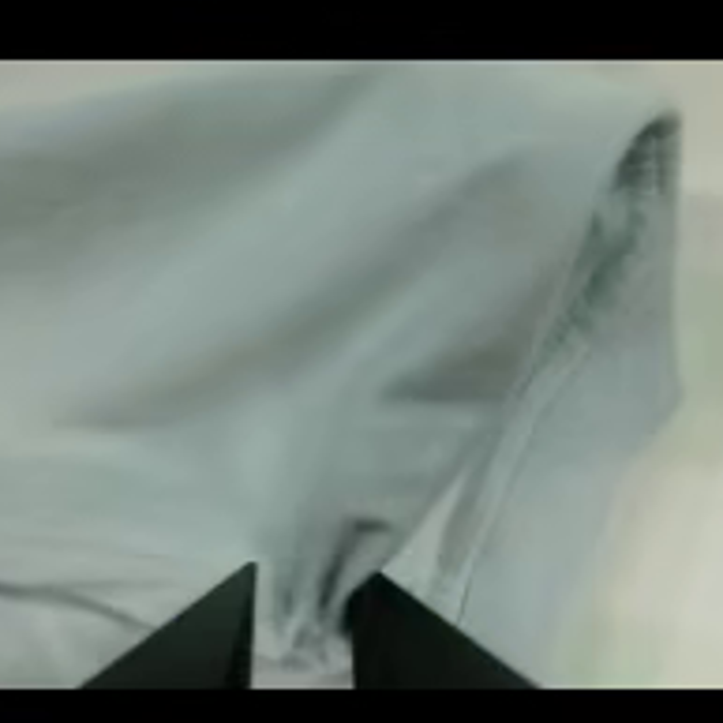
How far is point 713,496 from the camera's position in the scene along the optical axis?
0.186 meters

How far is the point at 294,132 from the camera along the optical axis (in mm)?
186

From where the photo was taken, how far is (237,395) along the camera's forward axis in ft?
0.660

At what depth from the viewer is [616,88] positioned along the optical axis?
17.4 cm

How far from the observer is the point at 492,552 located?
0.667 ft

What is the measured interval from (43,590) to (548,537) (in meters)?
0.129

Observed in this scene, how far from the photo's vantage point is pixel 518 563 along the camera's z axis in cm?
20.3

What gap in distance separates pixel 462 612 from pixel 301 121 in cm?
12.0

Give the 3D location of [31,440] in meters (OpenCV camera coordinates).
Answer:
(-0.082, 0.019, 0.208)

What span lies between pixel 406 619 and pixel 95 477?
92 millimetres

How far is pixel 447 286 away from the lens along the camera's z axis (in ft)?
0.627

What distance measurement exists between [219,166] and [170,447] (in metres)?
0.067

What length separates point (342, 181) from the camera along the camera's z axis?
188 mm

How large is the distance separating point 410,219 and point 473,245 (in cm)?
1.5

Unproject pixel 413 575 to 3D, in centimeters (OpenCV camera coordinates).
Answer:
(1.3, 5.2, 20.8)

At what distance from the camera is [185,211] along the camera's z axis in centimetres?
19.3

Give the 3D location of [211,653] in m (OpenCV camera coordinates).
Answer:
(-0.025, 0.049, 0.139)

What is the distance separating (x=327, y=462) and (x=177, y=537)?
4.4 cm
